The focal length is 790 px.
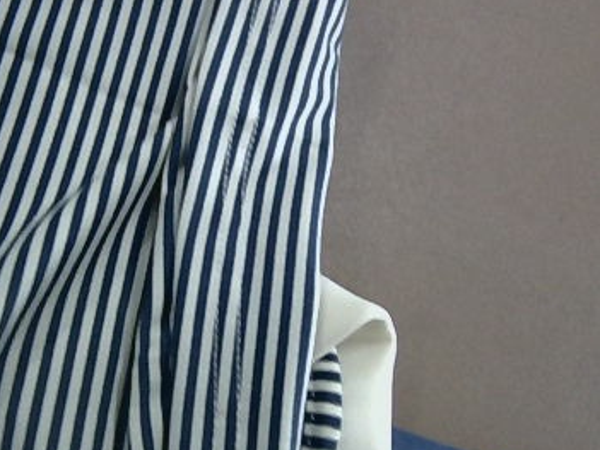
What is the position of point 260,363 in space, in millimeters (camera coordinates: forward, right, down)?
(225, -11, 40)

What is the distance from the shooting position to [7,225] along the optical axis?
223 millimetres

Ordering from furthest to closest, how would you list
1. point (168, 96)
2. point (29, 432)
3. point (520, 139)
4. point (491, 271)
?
point (520, 139) → point (491, 271) → point (168, 96) → point (29, 432)

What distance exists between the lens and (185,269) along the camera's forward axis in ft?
0.751

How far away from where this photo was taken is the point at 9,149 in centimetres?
23.1

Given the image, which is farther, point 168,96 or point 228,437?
point 168,96

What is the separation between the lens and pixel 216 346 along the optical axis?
0.734 feet

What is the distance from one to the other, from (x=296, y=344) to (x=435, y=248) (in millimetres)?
74

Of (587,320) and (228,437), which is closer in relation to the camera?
(228,437)

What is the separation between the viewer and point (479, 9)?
1.058 feet

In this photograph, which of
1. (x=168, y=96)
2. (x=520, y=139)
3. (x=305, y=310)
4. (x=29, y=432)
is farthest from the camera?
(x=520, y=139)

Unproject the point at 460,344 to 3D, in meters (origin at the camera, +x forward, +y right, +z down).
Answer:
(0.269, 0.054, 0.040)

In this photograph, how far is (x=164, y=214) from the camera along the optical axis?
0.236 m

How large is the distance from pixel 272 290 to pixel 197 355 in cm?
3.0

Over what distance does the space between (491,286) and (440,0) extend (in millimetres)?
115

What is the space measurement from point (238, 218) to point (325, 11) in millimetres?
84

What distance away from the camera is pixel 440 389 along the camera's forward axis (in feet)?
0.855

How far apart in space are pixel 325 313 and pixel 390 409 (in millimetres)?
36

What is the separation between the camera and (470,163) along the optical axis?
0.972 ft

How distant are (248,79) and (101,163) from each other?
5.5 centimetres

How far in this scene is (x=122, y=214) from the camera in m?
0.235

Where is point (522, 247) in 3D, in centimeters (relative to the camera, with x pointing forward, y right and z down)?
(29.1, 7.9, 0.8)

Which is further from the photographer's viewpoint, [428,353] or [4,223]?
[428,353]
